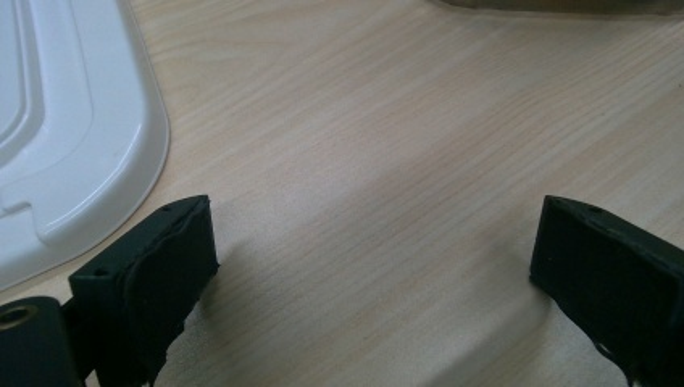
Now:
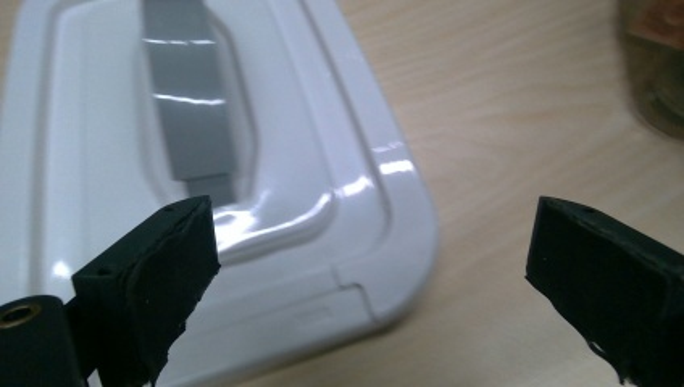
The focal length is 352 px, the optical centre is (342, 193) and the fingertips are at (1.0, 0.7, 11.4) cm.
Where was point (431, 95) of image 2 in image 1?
[192, 4]
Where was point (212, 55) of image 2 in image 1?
out of view
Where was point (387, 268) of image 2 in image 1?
[71, 178]
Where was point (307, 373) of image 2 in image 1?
out of view
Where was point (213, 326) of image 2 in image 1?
out of view
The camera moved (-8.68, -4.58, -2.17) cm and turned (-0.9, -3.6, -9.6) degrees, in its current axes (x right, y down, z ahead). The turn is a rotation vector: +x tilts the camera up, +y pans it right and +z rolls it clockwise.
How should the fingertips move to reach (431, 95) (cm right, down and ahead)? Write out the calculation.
Match in image 1: (192, 4)
Lens distortion: small
Corrected for the turn = (192, 4) rotated by (0.9, 3.6, 9.6) degrees = (249, -19)
Parallax in x = 249 - 431 = -182 px
Pixels from centre = 249 - 342 = -93 px
Depth = (focal length · move right - pixels from centre · move ahead) / parallax = (352 · (-8.68) - (-93) · (-2.17)) / (-182) = (-3055.36 - 201.81) / (-182) = -3257.17 / (-182) = 17.9 cm
Right of the camera = (x - centre x) · depth / focal length = (431 - 342) · 17.9 / 352 = 4.5 cm
Down from the camera = (y - centre y) · depth / focal length = (95 - 193) · 17.9 / 352 = -5.0 cm
From the fingertips = (right, down, depth) - fingertips = (4.5, -5.0, 17.9) - (1.0, 0.7, 11.4) = (3.5, -5.7, 6.5) cm
If I closed now, would that point be between the fingertips? no
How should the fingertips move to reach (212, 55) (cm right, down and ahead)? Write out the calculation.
Match in image 1: out of view, so can't triangulate
Depth ≈ 13.3 cm
Right of the camera = (x - centre x) · depth / focal length = (212 - 342) · 13.3 / 352 = -4.9 cm
Down from the camera = (y - centre y) · depth / focal length = (55 - 193) · 13.3 / 352 = -5.2 cm
From the fingertips = (right, down, depth) - fingertips = (-4.9, -5.2, 13.3) - (1.0, 0.7, 11.4) = (-5.9, -5.9, 1.9) cm
If I closed now, would that point be between the fingertips? no
